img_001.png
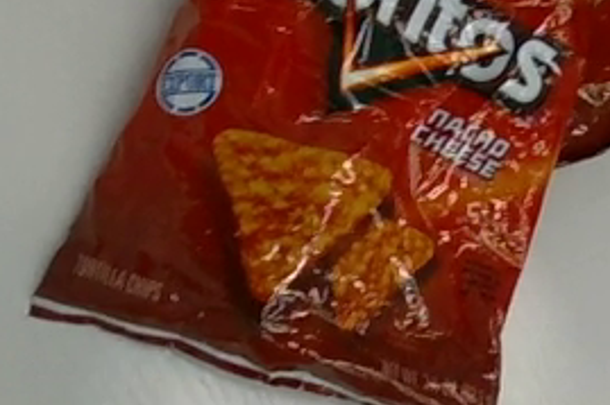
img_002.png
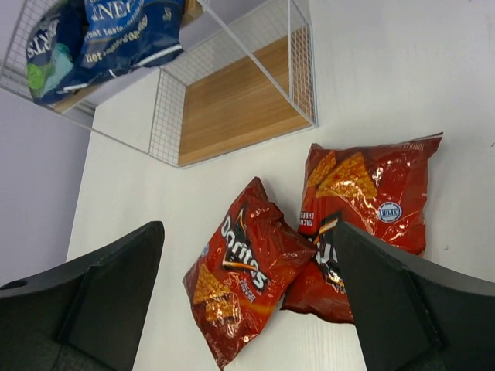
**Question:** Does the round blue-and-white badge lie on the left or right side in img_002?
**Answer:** Right.

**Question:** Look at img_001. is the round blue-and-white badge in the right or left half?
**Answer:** Left.

